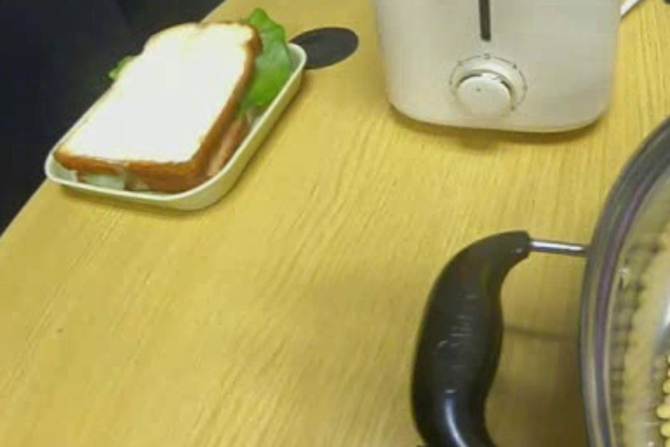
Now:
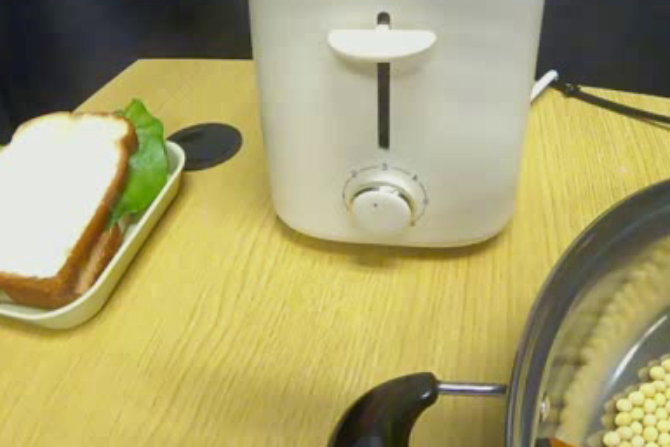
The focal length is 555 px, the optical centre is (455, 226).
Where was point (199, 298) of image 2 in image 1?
[319, 178]
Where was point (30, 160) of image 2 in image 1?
[161, 65]
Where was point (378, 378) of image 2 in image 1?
[475, 239]
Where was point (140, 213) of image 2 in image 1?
[265, 105]
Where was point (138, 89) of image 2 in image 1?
[260, 0]
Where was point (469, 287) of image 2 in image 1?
[565, 170]
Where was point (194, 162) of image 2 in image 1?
[314, 61]
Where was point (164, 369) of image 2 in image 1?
[286, 239]
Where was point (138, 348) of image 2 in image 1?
[262, 222]
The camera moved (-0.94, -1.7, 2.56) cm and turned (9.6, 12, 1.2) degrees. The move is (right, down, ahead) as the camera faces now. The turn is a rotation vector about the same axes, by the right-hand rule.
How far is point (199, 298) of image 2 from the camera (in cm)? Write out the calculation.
Same point in image 1: (319, 178)
Lens distortion: too large to triangulate
Depth by eye: about 22.5 cm
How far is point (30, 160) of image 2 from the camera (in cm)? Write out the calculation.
Same point in image 1: (161, 65)
Lens distortion: too large to triangulate
Depth by eye: about 22.4 cm
